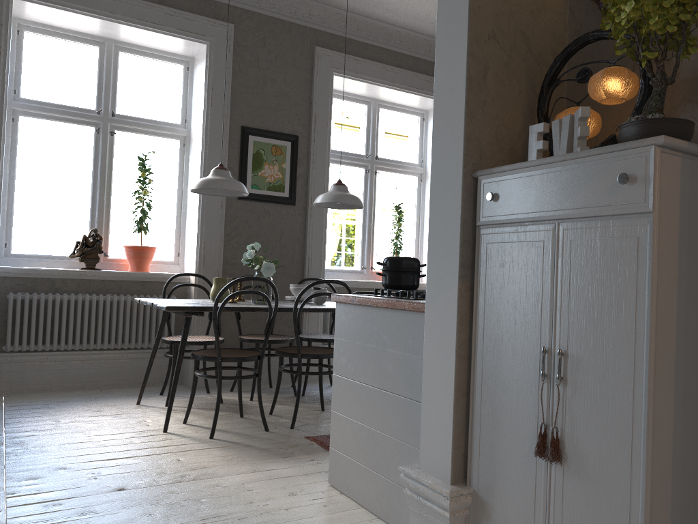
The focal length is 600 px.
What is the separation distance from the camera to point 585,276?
1.57 metres

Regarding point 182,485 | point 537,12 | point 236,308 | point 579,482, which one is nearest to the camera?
point 579,482

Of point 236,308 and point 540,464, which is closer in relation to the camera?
point 540,464

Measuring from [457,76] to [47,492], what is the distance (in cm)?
230

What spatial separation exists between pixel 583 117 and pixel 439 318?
2.51ft

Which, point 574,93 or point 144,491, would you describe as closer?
point 574,93

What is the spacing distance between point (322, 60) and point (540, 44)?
3.61 m

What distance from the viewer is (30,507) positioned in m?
2.32

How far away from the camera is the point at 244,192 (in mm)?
3938

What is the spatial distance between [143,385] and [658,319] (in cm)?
360

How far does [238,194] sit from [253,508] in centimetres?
232

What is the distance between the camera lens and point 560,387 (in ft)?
5.31

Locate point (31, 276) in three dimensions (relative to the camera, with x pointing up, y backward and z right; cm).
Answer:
(-11, -441, -251)

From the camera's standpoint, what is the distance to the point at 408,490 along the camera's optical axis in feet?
6.73

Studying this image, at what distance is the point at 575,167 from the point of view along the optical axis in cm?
160

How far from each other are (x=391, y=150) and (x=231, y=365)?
21.1ft

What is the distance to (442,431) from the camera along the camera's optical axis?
196cm

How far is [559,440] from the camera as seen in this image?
1.61 m

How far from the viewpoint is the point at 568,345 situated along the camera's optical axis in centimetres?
160

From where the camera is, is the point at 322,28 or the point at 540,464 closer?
the point at 540,464

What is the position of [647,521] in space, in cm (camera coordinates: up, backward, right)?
(-59, -138, 63)

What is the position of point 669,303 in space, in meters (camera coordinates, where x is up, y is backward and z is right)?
(-0.10, -1.43, 0.70)

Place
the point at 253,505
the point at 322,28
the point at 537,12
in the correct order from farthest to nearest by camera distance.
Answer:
the point at 322,28, the point at 253,505, the point at 537,12
